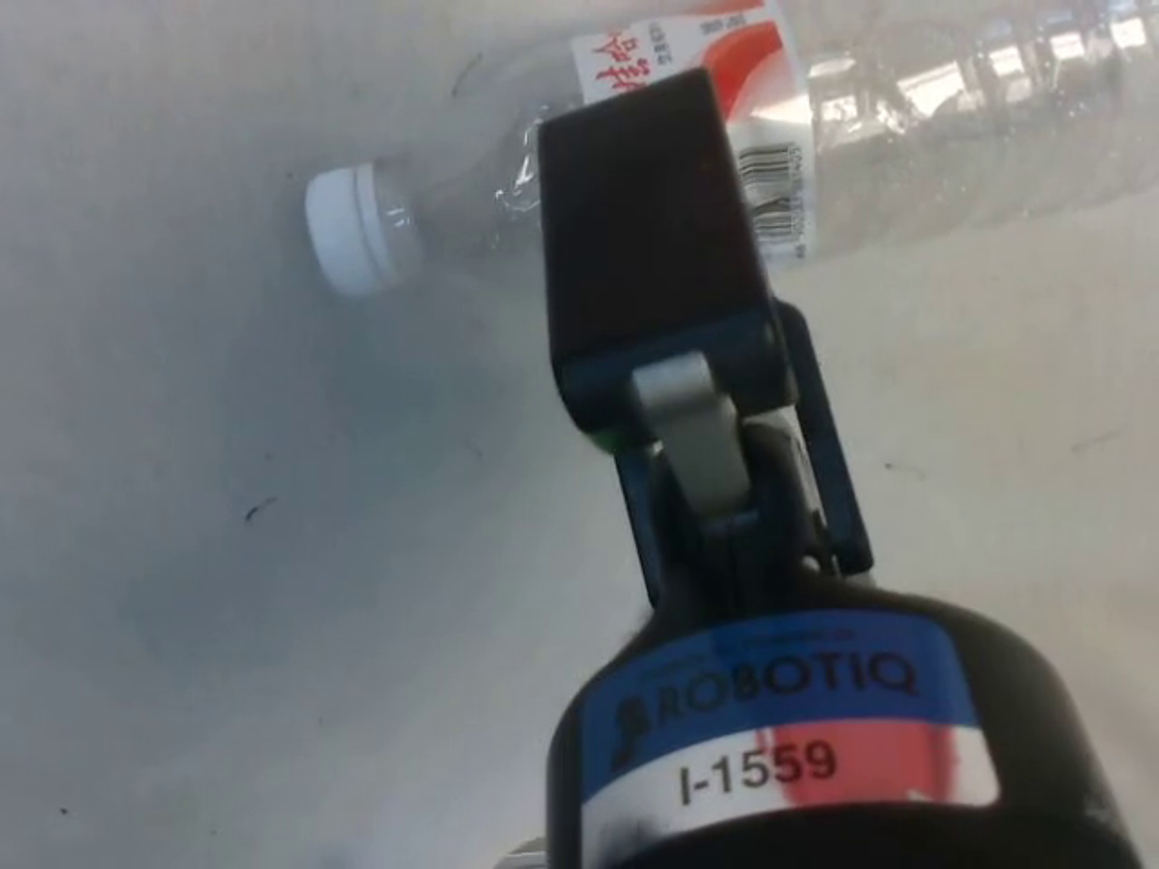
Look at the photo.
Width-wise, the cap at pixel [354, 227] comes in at one inch.
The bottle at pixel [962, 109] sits ten inches from the camera.
